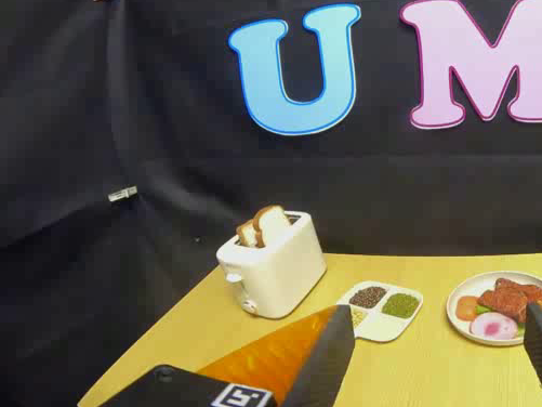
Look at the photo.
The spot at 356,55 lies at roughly 0.66 m from the camera.
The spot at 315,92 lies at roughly 0.75 m from the camera.
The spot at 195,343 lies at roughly 0.68 m from the camera.
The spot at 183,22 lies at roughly 0.86 m from the camera.
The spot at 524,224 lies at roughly 0.64 m from the camera.
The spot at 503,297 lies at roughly 0.51 m from the camera.
